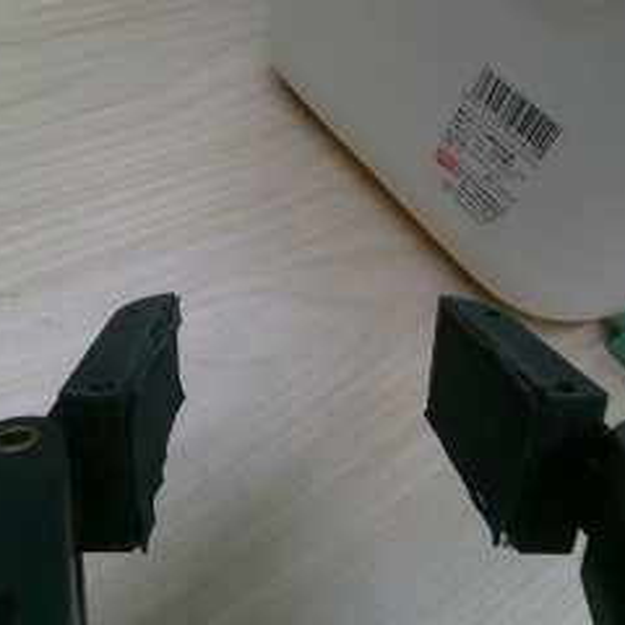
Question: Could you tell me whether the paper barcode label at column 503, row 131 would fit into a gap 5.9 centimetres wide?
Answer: Yes

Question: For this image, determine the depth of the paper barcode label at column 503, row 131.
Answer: Approximately 13.6 centimetres

